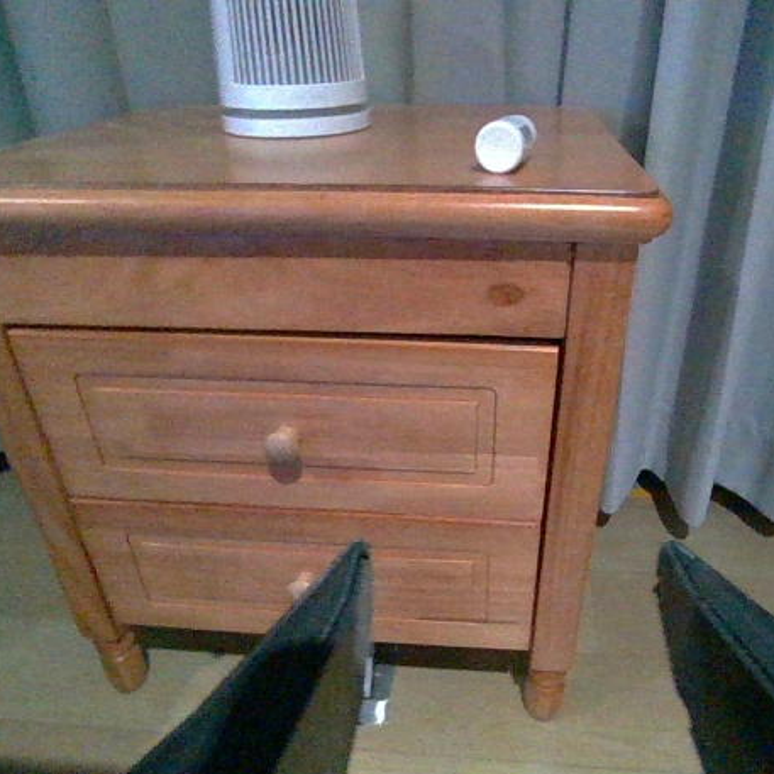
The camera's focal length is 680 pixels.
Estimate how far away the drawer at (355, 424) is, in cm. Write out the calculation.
Actual span: about 38.2 cm
Edges: (36, 408), (550, 434)
Apparent span = sqrt((550 - 36)^2 + (434 - 408)^2) = 515 px
Depth = focal length * actual span / apparent span = 680 * 38.2 / 515 = 50.4 cm
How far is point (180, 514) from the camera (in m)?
0.545
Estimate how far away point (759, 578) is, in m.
0.843
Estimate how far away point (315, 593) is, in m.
0.086
